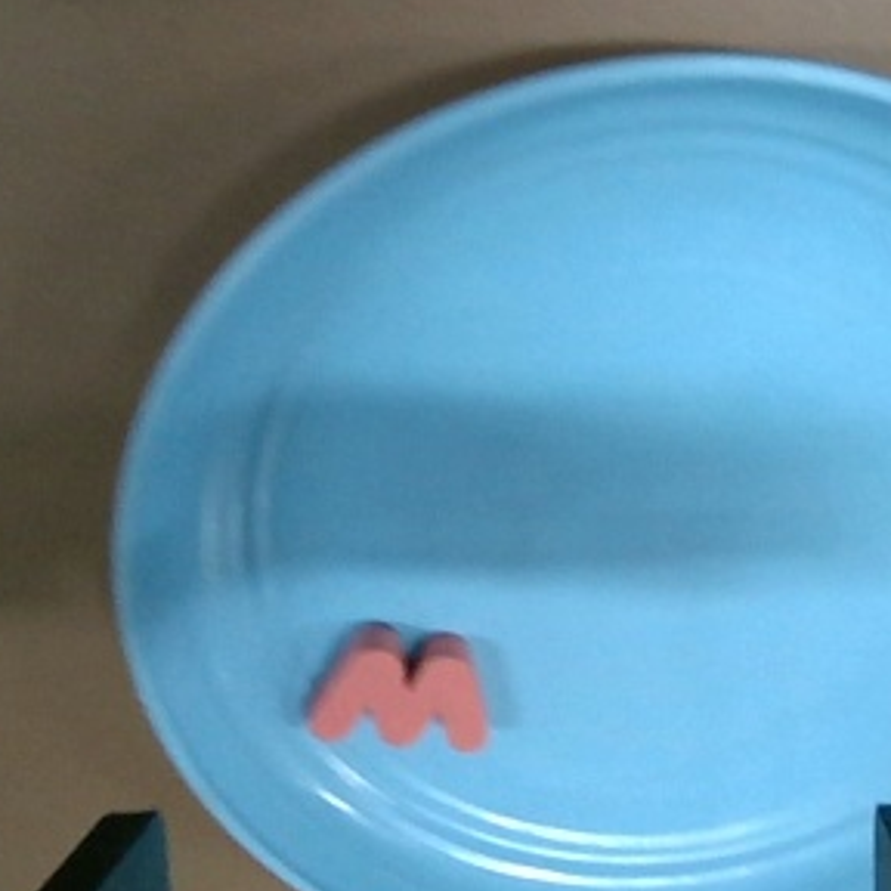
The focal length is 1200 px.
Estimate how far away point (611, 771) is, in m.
0.251
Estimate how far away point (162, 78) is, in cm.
19.1
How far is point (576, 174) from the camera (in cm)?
19.3
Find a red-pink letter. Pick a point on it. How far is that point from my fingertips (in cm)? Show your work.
Where the fingertips would meet: at (525, 824), depth ≈ 16.4 cm
Red-pink letter: at (403, 691), depth ≈ 23.4 cm
Forward = object depth - fingertip depth = 23.4 - 16.4 = 7.0 cm
Right of the fingertips ≈ -2.8 cm
Down from the fingertips ≈ 0.0 cm
Straight-line distance = √(forward² + right² + down²) = √(7.0² + (-2.8)² + 0.0²) = 7.5 cm
